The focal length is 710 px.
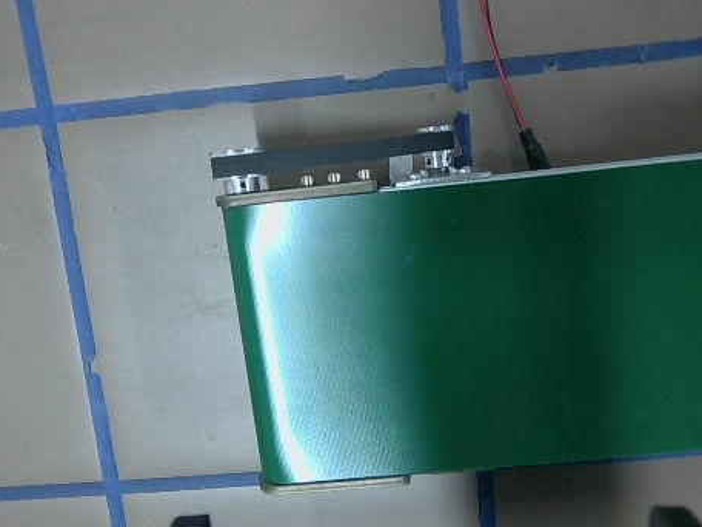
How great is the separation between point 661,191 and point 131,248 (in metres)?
0.30

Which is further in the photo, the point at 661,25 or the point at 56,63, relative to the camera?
the point at 56,63

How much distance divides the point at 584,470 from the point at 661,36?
26.1 cm

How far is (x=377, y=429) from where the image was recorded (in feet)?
1.22

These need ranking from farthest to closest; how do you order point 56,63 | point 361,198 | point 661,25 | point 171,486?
point 171,486 > point 56,63 > point 661,25 > point 361,198

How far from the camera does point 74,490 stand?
46.9cm

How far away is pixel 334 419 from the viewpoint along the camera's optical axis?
1.218 ft

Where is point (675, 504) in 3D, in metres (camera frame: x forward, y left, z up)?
(0.442, -0.204, -0.151)

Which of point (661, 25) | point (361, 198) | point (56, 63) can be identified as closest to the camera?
point (361, 198)

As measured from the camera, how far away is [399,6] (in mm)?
397

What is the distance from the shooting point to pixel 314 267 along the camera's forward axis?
1.171 feet

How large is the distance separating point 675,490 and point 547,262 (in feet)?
0.65

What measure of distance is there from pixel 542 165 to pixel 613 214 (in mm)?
69

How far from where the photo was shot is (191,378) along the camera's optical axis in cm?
44.8

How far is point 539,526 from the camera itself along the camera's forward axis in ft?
1.48

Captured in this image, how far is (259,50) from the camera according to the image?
40.7cm

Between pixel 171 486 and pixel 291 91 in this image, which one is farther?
pixel 171 486

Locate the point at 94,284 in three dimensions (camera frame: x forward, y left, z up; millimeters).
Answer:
(441, 157, -13)

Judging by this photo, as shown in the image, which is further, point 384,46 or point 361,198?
point 384,46

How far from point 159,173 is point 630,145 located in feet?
0.90

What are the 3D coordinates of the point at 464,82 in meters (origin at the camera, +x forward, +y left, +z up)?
(0.402, -0.064, 0.102)

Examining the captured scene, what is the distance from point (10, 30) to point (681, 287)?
1.288ft

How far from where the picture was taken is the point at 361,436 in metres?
0.37
